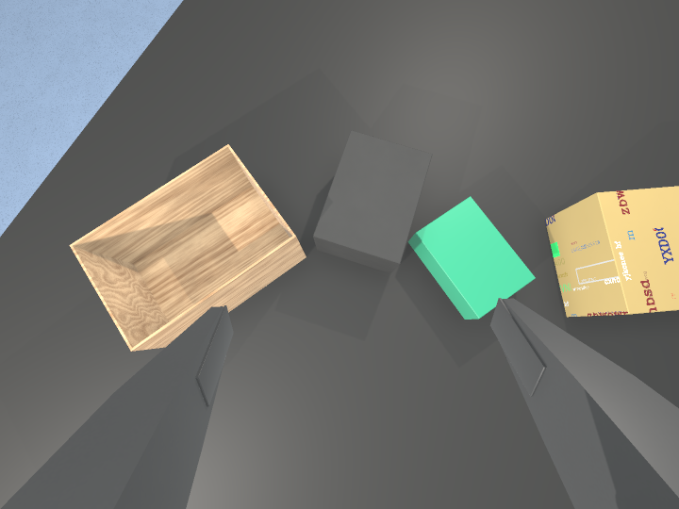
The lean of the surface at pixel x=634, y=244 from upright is 90°.
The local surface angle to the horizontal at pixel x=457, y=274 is 0°.
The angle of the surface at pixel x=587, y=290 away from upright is 0°.
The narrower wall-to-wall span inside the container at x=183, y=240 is 5.1 inches.
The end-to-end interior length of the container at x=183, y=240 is 7.7 inches.
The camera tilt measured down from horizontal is 78°.
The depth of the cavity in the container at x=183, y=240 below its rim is 4.3 inches.
